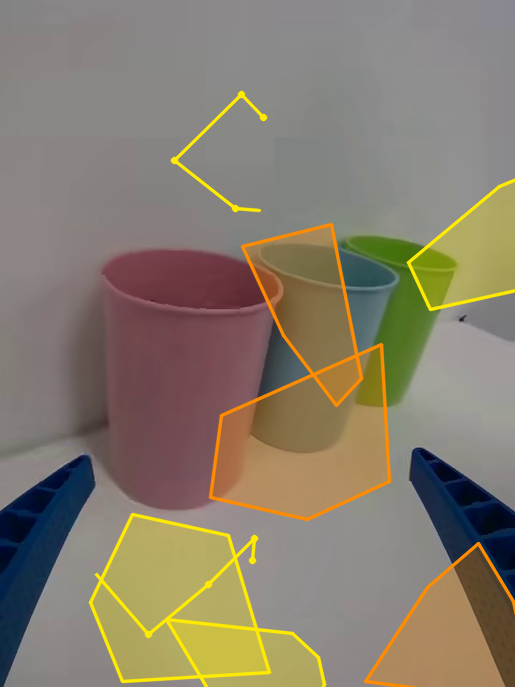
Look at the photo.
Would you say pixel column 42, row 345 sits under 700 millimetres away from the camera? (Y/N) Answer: Y
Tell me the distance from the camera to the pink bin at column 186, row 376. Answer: The camera is separated from the pink bin at column 186, row 376 by 350 millimetres.
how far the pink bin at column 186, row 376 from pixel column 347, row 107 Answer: A straight line from the pink bin at column 186, row 376 to pixel column 347, row 107 would be 402 millimetres long.
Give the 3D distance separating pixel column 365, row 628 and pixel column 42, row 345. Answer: Going straight from pixel column 365, row 628 to pixel column 42, row 345 covers 395 millimetres.
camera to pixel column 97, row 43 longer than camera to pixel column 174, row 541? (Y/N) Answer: N
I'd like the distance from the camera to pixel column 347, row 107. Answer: Pixel column 347, row 107 lies at roughly 521 millimetres from the camera.
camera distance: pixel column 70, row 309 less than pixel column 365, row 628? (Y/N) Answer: N
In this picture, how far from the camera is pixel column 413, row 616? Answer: Relative to the camera, pixel column 413, row 616 sits at a depth of 360 millimetres.
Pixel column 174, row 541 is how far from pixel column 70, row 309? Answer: From pixel column 70, row 309 to pixel column 174, row 541 it is 250 millimetres.
